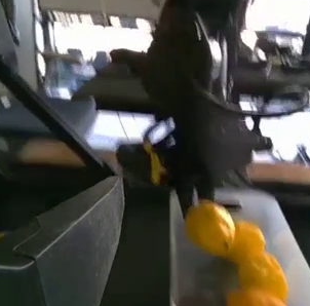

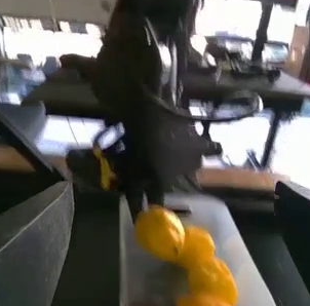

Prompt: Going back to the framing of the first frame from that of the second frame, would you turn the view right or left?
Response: left

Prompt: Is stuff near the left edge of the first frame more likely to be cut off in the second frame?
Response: yes

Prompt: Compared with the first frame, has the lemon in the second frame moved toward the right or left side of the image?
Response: left

